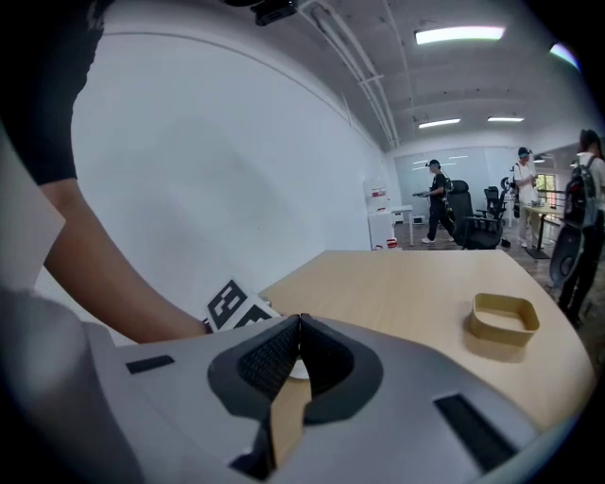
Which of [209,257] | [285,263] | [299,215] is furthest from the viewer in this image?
[299,215]

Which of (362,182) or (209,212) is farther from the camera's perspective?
(362,182)

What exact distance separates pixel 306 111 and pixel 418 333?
1362 millimetres

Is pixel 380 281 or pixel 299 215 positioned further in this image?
pixel 299 215

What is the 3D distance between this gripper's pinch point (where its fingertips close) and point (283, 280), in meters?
0.553

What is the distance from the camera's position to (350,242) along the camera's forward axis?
4.208ft

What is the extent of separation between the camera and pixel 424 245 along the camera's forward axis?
2.236 metres

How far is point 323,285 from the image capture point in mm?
520

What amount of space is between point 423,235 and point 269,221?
11.775 feet

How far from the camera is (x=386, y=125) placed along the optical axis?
2.341 metres

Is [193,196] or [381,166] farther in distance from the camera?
[381,166]

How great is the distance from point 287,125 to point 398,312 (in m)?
1.023

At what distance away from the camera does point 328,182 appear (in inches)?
40.20

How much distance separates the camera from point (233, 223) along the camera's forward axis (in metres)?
0.492

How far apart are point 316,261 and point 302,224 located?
22.0 centimetres

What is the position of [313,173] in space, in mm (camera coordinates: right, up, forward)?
(70, 459, 880)

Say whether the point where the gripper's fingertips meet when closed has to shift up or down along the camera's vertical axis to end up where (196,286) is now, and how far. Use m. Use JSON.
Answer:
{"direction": "down", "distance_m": 0.086}

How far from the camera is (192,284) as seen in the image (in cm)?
37.5

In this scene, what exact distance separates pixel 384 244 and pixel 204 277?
5.891 feet

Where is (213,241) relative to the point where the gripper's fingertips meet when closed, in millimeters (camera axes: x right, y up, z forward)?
(-295, 59, 330)

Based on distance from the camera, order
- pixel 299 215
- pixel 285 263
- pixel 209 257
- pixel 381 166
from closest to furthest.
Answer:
pixel 209 257
pixel 285 263
pixel 299 215
pixel 381 166

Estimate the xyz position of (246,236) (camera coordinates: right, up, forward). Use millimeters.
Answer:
(-219, 25, 533)

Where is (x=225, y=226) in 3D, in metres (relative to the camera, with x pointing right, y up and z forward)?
(-0.274, 0.060, 0.470)

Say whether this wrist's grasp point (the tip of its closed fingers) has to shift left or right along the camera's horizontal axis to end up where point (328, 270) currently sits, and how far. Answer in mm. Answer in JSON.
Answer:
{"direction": "right", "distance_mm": 125}

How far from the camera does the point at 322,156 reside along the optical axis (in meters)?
0.981

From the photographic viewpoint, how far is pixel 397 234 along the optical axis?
3214 millimetres

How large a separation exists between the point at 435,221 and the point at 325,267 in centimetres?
298.7
